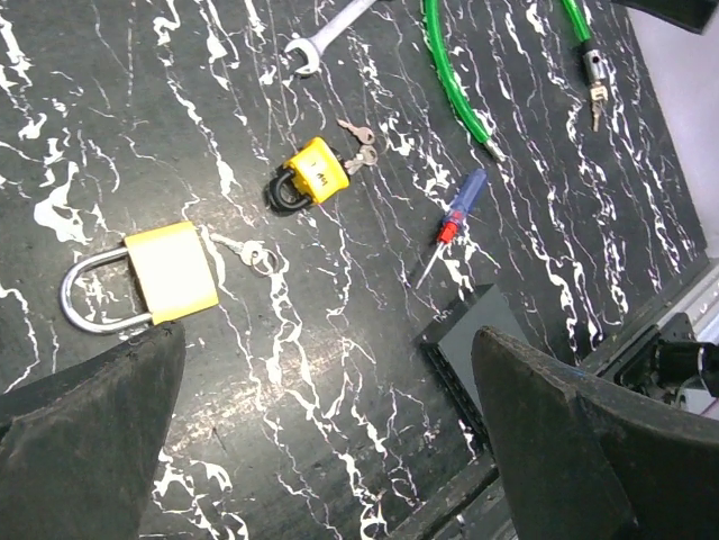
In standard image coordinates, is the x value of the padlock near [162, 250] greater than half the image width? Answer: No.
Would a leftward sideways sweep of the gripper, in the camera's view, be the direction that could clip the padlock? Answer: Yes.
